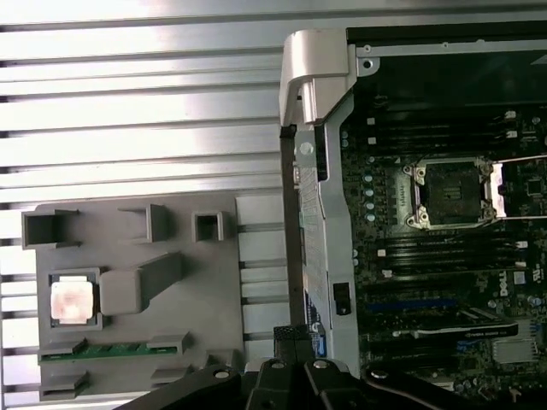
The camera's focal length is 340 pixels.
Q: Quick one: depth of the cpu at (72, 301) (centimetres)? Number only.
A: 34.8
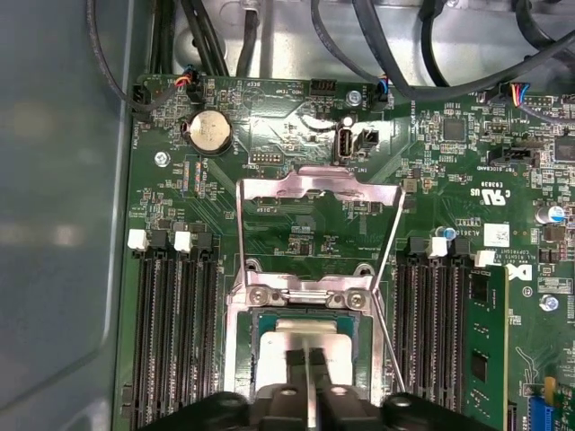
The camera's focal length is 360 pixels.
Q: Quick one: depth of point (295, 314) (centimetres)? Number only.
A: 16.9
